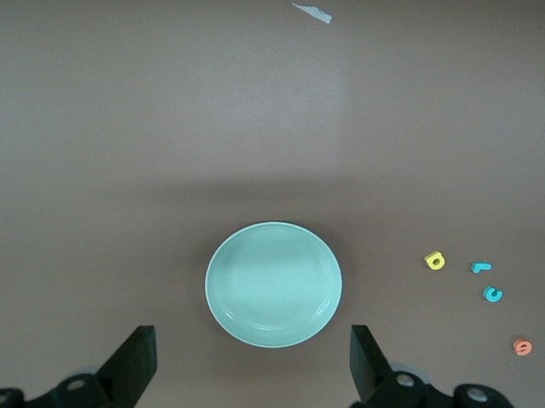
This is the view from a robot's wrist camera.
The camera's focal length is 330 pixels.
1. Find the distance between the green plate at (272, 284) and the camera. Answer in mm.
It's roughly 499 mm from the lens.
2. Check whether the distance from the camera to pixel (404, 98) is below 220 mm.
no
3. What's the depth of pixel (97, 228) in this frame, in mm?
Close to 479 mm.
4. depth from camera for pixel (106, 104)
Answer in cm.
That's 44.3 cm.
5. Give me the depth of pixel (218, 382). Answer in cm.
Pixel (218, 382) sits about 53.8 cm away.
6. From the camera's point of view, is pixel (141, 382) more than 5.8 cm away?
yes
